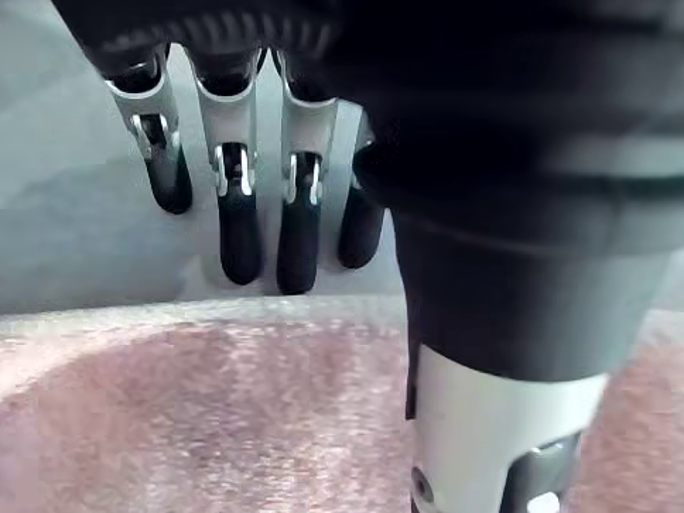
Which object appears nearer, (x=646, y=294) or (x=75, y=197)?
(x=646, y=294)

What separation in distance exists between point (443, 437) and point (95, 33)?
0.290 feet

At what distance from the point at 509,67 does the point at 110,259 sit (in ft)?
0.362

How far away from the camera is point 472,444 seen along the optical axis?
0.231 feet

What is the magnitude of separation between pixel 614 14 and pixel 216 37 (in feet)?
0.176

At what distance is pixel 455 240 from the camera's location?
57 mm

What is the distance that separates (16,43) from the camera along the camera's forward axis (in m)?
0.120

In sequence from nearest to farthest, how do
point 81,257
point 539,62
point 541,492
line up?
point 539,62
point 541,492
point 81,257

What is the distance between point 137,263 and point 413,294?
85mm

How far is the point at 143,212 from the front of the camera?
12.0 cm

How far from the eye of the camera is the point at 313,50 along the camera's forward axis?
0.062 m

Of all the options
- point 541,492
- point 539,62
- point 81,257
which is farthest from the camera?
point 81,257

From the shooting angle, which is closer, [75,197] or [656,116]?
[656,116]

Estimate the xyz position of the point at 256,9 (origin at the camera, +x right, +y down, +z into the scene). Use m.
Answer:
(-0.012, -0.036, 0.060)

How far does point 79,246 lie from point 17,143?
0.036 meters

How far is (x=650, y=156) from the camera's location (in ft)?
0.164

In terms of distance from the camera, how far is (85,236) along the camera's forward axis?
11.7 cm

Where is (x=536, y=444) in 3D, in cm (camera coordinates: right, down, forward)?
(2.9, 2.8, 6.7)

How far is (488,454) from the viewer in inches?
2.76

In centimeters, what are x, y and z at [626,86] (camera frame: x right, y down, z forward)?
(3.1, -1.9, 4.8)

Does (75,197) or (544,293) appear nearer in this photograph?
(544,293)

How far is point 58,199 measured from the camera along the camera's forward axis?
11.7 cm
